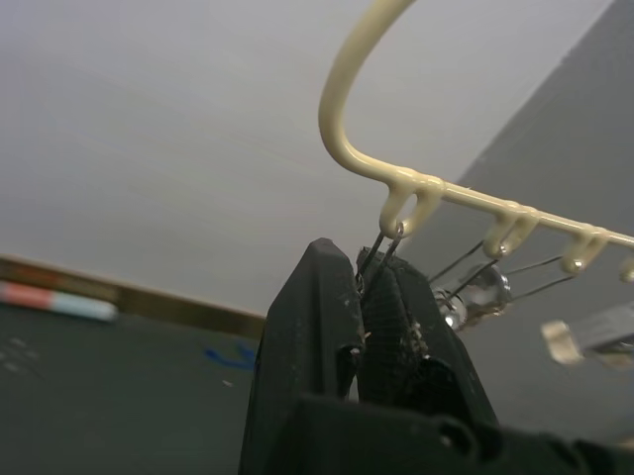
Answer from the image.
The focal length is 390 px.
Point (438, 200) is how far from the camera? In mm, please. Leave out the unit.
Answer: 95
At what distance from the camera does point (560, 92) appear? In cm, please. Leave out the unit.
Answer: 84.8
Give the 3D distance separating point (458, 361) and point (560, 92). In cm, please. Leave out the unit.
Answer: 99.4
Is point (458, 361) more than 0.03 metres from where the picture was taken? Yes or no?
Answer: yes
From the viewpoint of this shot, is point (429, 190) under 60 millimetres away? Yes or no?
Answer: no
